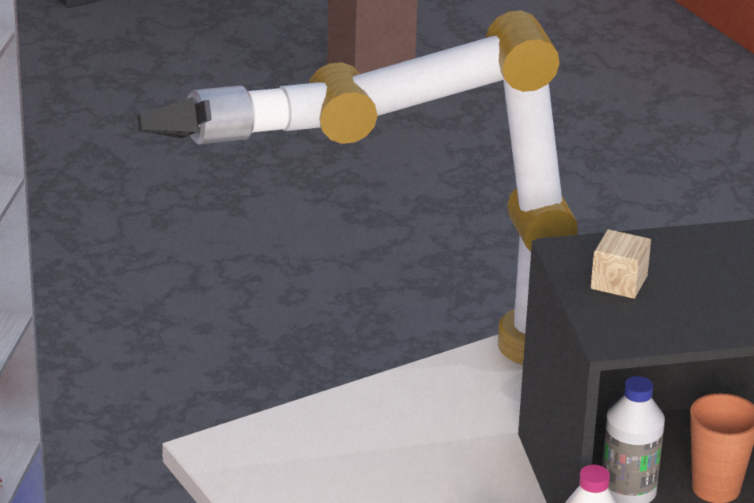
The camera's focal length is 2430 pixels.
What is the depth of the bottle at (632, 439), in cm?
264.7
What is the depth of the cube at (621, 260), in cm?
258.9
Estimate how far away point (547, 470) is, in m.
2.671
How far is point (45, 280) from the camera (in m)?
4.241
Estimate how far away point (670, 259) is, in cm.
262.3
